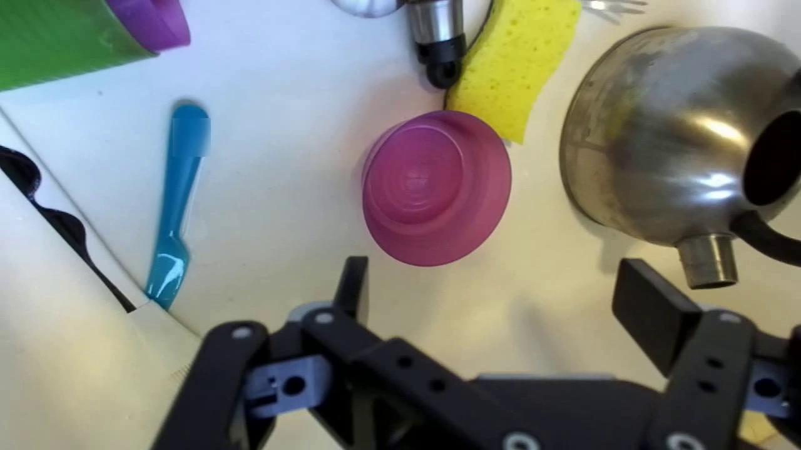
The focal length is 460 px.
Work out how far the blue knife is from the camera's viewpoint. Measure in m. Number only.

0.308

Work out how far the bowl is from the camera's viewpoint. Measure in m. Number only.

0.365

How wide do my fingers need to spread to hold the bowl (m)? Number only.

0.113

If you measured straight from the bowl at (412, 181) to the blue knife at (178, 194) with a ruler, what would you get (m)? Number only.

0.169

